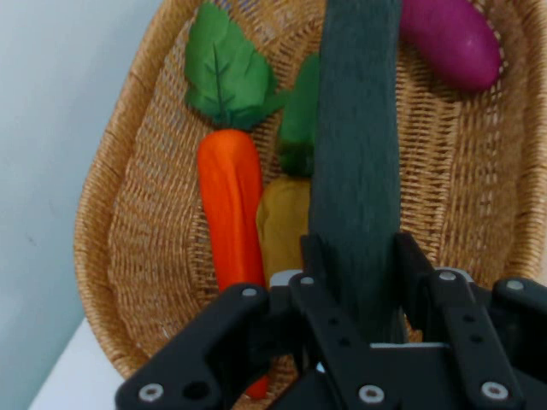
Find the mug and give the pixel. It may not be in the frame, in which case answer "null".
null
Point to a cucumber. It may not be in the frame, in which case answer "null".
356,144
Point to a brownish-yellow potato. It may not be in the frame, in which case answer "null".
282,226
Camera-to-orange carrot at pixel 230,206 range? No need to be exact. Write numbers in words. It may not be in the frame, in which case answer "null".
Thirty-two centimetres.
